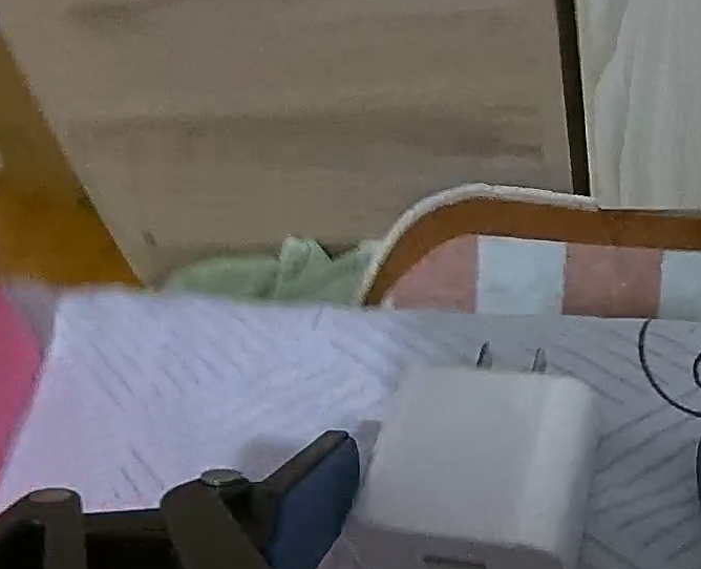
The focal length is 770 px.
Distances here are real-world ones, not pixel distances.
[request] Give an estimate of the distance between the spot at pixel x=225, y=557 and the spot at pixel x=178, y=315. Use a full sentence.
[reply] A string stretched from the spot at pixel x=225, y=557 to the spot at pixel x=178, y=315 would measure 151 millimetres.
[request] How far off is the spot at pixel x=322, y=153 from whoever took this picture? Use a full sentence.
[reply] Seen from the camera, the spot at pixel x=322, y=153 lies at a depth of 583 millimetres.
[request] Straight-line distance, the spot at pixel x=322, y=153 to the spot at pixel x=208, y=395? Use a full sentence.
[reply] The distance from the spot at pixel x=322, y=153 to the spot at pixel x=208, y=395 is 403 millimetres.
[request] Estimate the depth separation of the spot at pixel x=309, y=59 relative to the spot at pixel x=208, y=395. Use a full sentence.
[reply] Taking the spot at pixel x=208, y=395 as the reference, the spot at pixel x=309, y=59 is farther away by 320 millimetres.
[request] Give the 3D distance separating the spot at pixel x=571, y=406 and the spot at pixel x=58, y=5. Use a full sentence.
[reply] The distance of the spot at pixel x=571, y=406 from the spot at pixel x=58, y=5 is about 544 millimetres.
